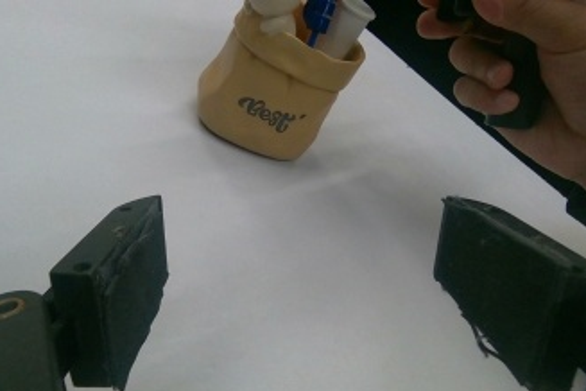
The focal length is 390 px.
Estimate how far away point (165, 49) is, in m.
0.30
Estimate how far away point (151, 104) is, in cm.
24.5
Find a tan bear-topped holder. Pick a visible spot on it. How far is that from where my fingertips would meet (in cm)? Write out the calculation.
Where the fingertips would meet: pixel (296, 222), depth: about 11.2 cm
Tan bear-topped holder: pixel (271, 83), depth: about 21.5 cm
Forward = object depth - fingertip depth = 21.5 - 11.2 = 10.3 cm
Right of the fingertips: about -0.4 cm
Down from the fingertips: about -7.5 cm
Total distance = sqrt(forward^2 + right^2 + down^2) = sqrt(10.3^2 + (-0.4)^2 + (-7.5)^2) = 12.7 cm
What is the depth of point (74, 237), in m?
0.16
